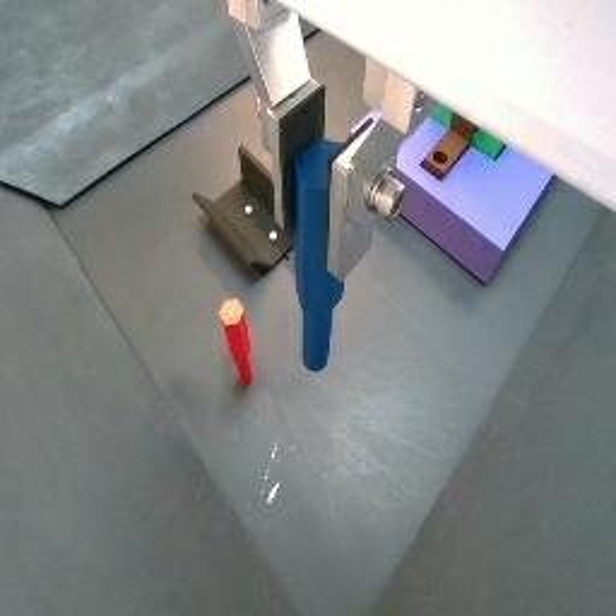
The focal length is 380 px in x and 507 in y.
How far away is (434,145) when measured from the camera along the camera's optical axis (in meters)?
0.49

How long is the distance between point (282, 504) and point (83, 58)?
53.4 cm

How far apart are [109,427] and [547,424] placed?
40.1 centimetres

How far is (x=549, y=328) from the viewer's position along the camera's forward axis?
0.42 m

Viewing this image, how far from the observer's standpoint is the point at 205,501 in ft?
1.12

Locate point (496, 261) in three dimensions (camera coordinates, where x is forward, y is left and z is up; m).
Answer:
(0.438, -0.230, 0.041)

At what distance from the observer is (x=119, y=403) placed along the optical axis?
14.35 inches

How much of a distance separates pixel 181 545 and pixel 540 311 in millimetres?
443

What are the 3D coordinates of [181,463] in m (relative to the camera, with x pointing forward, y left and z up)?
(0.357, 0.114, -0.111)

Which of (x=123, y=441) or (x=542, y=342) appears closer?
(x=123, y=441)

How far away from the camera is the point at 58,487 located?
277 mm

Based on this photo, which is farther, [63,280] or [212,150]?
[212,150]

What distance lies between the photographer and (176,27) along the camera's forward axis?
59.4 centimetres

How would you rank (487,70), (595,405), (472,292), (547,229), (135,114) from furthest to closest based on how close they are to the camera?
1. (135,114)
2. (547,229)
3. (472,292)
4. (595,405)
5. (487,70)

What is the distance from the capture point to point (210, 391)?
1.361ft

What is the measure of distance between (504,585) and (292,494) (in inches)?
7.29

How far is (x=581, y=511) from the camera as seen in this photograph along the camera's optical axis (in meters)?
0.28

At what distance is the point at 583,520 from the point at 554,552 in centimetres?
2.8

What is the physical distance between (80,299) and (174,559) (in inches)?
10.21

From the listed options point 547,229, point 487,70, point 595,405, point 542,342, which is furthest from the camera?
point 547,229

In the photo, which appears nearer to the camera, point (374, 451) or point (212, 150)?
point (374, 451)

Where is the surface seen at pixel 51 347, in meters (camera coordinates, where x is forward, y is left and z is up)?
(0.363, 0.243, -0.029)

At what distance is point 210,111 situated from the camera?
622 millimetres
